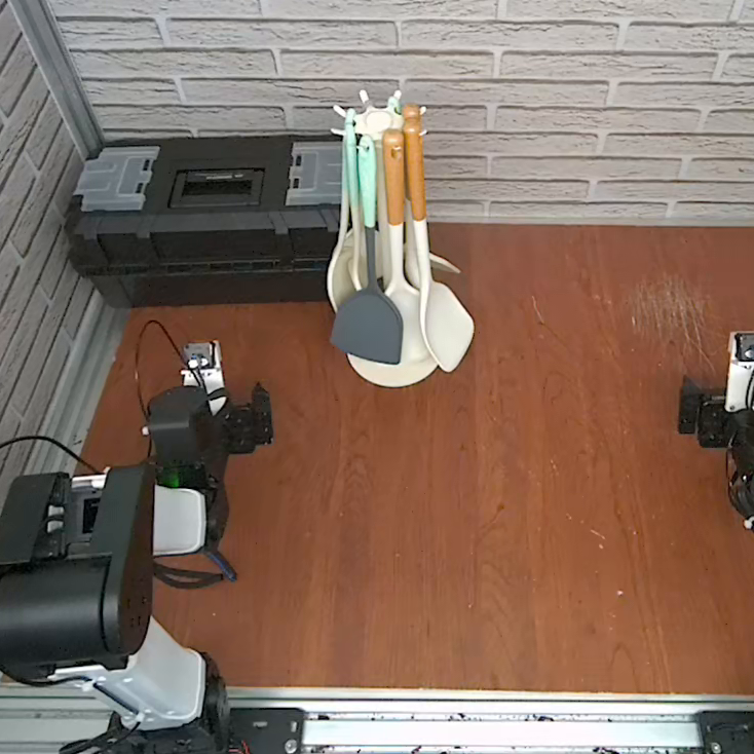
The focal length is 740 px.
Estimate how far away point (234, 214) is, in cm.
99.7
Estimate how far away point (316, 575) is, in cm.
87.2
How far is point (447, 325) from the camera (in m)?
0.964
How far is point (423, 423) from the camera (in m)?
0.993
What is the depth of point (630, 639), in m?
0.832
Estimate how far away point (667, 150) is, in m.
1.161
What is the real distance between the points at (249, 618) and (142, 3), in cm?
78.2
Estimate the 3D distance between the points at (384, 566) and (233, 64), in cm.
70.5
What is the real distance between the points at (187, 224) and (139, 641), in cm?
61.5
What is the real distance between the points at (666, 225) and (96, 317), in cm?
93.7
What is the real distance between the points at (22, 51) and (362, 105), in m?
0.513
